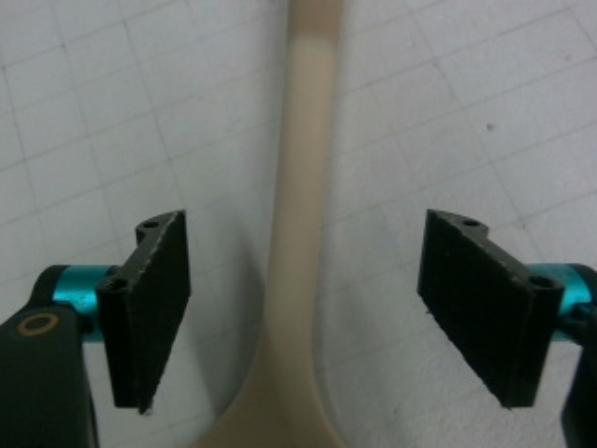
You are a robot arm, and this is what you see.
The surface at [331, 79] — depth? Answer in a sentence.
The camera sees the surface at [331, 79] at a depth of 13 cm.
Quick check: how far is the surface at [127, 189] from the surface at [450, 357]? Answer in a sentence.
A string stretched from the surface at [127, 189] to the surface at [450, 357] would measure 11 cm.
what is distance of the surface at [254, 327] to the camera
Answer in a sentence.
Looking through the camera, the surface at [254, 327] is about 12 cm away.
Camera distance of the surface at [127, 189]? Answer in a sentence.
Relative to the camera, the surface at [127, 189] sits at a depth of 13 cm.
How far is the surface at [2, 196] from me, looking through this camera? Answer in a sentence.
In this image, the depth of the surface at [2, 196] is roughly 13 cm.
